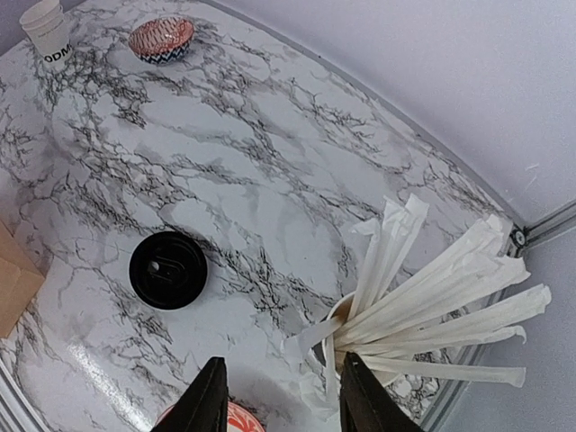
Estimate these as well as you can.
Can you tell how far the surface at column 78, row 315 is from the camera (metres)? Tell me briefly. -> Maybe 0.309 metres.
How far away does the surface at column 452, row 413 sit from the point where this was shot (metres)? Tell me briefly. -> About 0.334 metres from the camera.
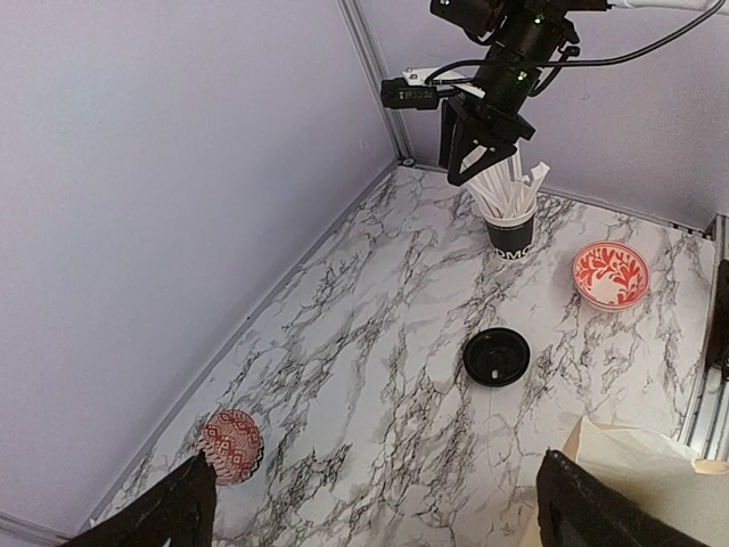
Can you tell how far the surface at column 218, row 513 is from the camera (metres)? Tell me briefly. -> Maybe 0.477 metres.
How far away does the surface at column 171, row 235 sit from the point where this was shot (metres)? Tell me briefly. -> About 0.570 metres from the camera.
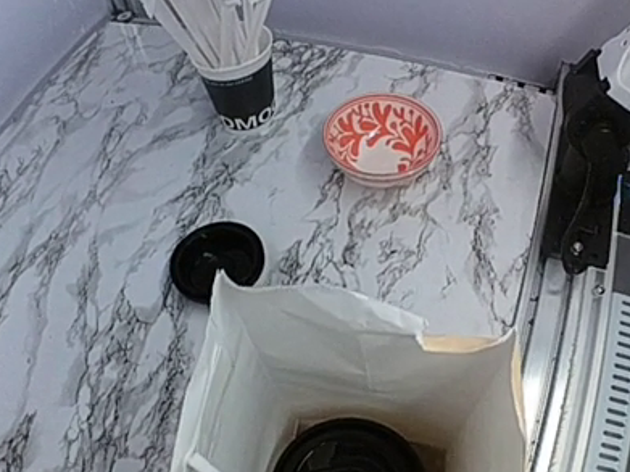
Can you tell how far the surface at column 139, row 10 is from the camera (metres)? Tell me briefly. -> Maybe 0.853 metres.
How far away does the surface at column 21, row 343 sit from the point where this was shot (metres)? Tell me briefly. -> About 0.492 metres from the camera.
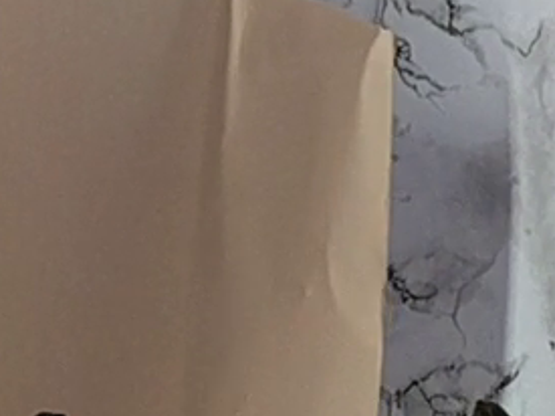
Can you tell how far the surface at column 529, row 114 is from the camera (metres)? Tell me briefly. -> Maybe 0.246 metres.
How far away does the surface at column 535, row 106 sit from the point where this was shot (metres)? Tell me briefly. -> About 0.246 metres from the camera.
